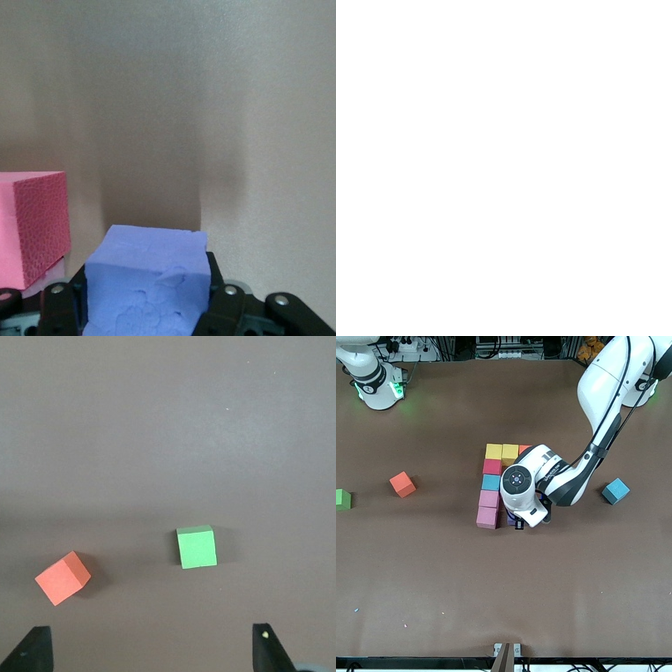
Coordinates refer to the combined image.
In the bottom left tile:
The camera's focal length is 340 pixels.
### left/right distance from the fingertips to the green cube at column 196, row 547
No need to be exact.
right by 2 inches

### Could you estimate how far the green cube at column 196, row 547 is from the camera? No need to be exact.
22 inches

